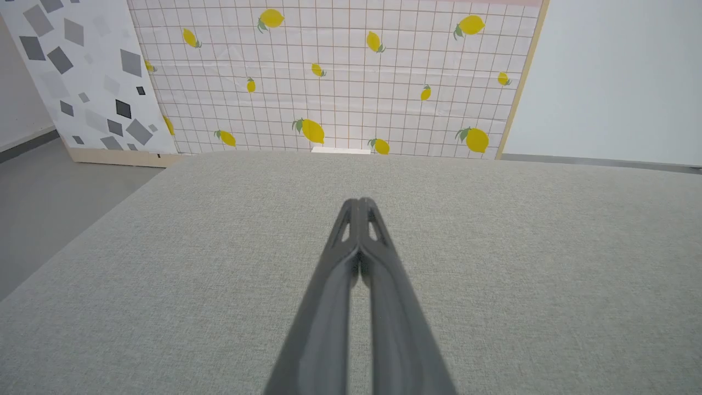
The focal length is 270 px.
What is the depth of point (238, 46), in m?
0.845
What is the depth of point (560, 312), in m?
0.214
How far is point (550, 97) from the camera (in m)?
0.993
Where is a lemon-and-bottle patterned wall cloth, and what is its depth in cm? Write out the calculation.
Position in the image: (384, 75)
Edge pixels: (152, 79), (520, 79)
Size in the image = 520 - 152 = 368 px
Actual size ~ 124.3 cm
Distance from the camera = focal length * actual size / size in the image = 270 * 124.3 / 368 = 91.2 cm
